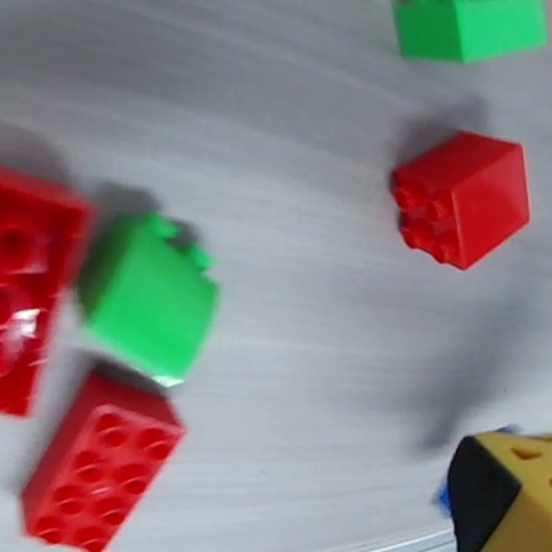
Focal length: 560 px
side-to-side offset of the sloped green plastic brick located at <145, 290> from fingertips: 15 mm to the left
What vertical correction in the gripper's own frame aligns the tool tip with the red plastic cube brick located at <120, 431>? 47 mm down
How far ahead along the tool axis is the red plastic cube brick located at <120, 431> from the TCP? 53 mm
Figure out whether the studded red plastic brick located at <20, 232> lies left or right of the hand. left
